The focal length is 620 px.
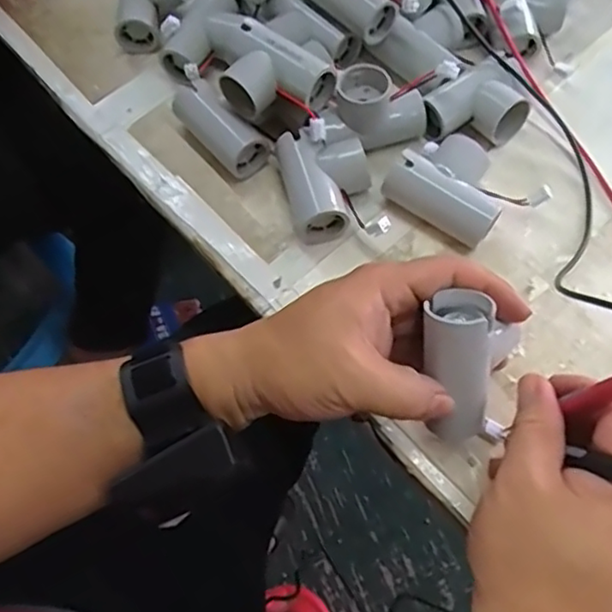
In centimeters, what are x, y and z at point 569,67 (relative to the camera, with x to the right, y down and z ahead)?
(19.8, -17.9, 46.6)

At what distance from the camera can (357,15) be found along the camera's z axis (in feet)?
1.445

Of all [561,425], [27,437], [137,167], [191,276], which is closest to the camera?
[561,425]

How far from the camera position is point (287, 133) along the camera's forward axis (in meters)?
0.419

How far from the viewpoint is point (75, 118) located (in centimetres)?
47.6

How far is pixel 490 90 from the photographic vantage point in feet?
1.399

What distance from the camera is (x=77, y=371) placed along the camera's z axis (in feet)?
1.138

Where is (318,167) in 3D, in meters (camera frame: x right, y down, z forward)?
(0.008, -0.091, 0.409)

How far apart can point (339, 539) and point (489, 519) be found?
2.690 ft

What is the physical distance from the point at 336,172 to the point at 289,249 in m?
0.060

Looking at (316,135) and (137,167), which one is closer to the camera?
(316,135)

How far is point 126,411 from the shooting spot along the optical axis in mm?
326

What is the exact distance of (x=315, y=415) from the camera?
1.003ft

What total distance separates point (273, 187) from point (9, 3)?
0.326 metres

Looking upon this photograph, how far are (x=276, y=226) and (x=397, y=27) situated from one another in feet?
0.581

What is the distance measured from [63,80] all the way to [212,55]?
123mm

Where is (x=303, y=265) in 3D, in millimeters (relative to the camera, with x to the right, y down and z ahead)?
(-2, -27, 413)

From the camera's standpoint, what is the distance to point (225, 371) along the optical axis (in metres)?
0.324

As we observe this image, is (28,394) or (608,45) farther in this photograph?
(608,45)

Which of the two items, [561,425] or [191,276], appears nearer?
[561,425]

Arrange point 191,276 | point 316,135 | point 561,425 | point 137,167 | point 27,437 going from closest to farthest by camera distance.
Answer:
point 561,425
point 27,437
point 316,135
point 137,167
point 191,276

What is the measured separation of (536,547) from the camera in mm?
261

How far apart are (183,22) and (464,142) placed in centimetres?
23.2
